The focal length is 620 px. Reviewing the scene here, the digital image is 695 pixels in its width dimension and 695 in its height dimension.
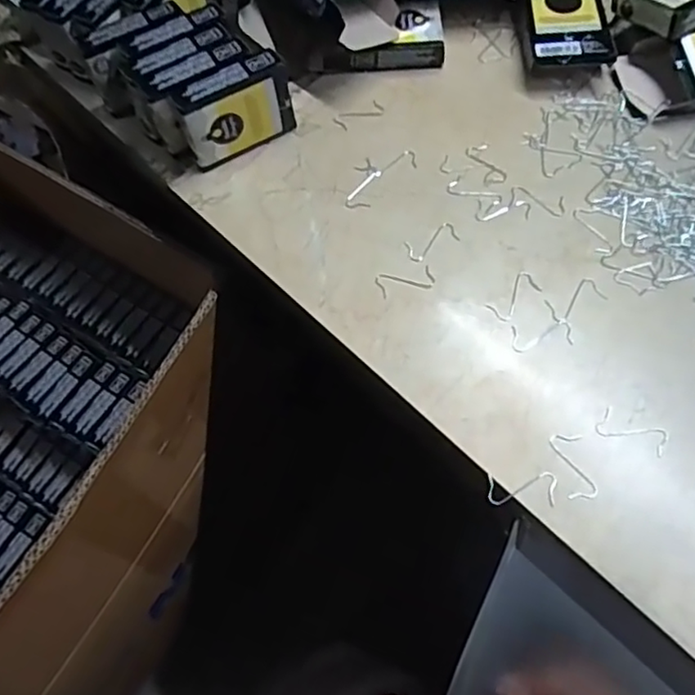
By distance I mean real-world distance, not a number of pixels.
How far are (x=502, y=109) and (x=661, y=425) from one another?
0.241 meters

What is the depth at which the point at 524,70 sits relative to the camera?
45.0 centimetres

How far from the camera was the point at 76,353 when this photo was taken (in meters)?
0.563

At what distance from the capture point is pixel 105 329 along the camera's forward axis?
0.572 metres

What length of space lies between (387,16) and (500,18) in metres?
0.095

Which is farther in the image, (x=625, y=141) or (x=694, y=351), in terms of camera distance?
(x=625, y=141)

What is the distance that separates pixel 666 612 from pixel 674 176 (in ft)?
0.870

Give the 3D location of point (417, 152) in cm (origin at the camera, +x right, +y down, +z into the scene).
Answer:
(4.7, -13.2, 42.4)

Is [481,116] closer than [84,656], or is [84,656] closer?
[481,116]

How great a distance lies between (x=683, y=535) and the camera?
30.8 cm

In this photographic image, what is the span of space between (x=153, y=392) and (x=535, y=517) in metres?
0.248

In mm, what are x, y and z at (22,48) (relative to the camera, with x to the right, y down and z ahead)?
(-256, -235, 492)

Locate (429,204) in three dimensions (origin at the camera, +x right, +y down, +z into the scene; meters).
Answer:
(0.053, -0.093, 0.405)

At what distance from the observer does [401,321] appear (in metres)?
0.370

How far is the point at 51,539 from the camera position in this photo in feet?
1.224

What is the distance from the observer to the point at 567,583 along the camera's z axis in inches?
12.62

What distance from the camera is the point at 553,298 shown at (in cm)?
37.0

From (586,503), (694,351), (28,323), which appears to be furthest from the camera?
(28,323)

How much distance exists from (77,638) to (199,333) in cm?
25.6

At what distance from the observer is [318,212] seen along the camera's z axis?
0.410m

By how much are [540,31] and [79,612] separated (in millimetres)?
536

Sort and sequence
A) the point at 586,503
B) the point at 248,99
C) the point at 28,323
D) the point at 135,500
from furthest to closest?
the point at 28,323
the point at 135,500
the point at 248,99
the point at 586,503

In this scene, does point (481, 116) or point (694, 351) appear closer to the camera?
point (694, 351)
